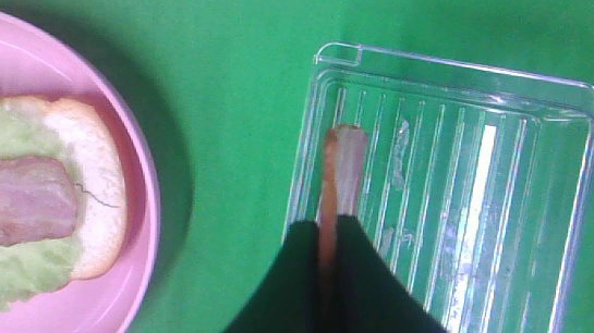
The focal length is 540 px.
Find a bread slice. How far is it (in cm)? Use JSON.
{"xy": [92, 161], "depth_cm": 27.7}
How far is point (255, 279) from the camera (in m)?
0.305
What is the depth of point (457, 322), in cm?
30.3
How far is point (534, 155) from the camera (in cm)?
29.7
